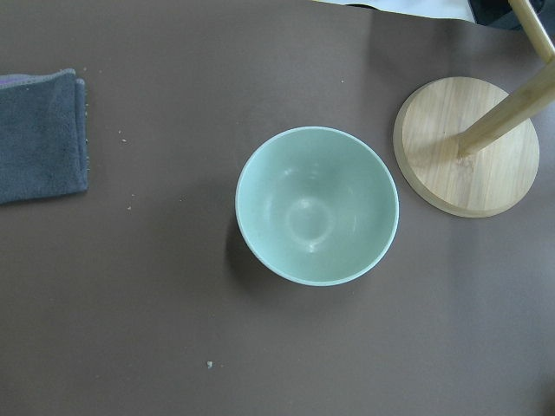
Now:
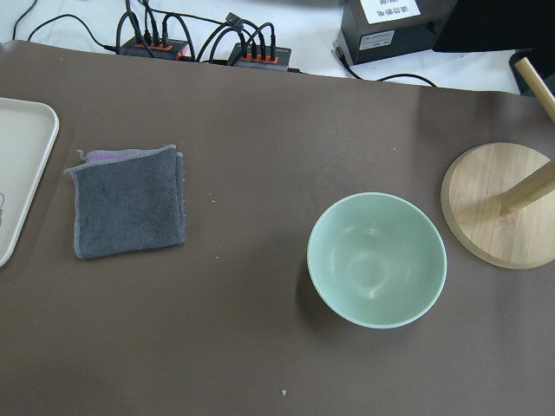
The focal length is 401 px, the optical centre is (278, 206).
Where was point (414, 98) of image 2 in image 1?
[366, 23]
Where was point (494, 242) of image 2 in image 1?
[450, 187]
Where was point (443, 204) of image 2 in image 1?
[395, 146]
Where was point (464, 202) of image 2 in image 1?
[418, 143]
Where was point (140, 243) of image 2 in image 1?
[27, 190]
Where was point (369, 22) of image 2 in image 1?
out of view
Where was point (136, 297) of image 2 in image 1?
[25, 258]
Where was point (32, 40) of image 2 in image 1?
out of view
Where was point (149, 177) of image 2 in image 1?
[40, 109]
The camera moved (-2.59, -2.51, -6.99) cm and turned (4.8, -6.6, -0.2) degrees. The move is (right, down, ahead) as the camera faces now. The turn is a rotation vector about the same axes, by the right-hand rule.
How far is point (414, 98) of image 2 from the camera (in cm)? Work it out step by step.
In image 1: (366, 23)
Lens distortion: small
With the camera's turn undone = (366, 23) rotated by (-4.8, 6.6, 0.2) degrees = (413, 57)
Shift in y = 57 - 98 = -41 px
Pixels from centre = 57 - 206 = -149 px
Depth = (focal length * move down - pixels from centre * move ahead) / shift = (401 * (-2.51) - (-149) * (-6.99)) / (-41) = (-1006.51 - 1041.51) / (-41) = -2048.02 / (-41) = 50.0 cm
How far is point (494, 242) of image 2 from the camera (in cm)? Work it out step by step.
In image 1: (450, 187)
Lens distortion: small
With the camera's turn undone = (450, 187) rotated by (-4.8, 6.6, 0.2) degrees = (508, 221)
Shift in y = 221 - 242 = -21 px
Pixels from centre = 221 - 206 = 15 px
Depth = (focal length * move down - pixels from centre * move ahead) / shift = (401 * (-2.51) - 15 * (-6.99)) / (-21) = (-1006.51 - (-104.85)) / (-21) = -901.66 / (-21) = 42.9 cm
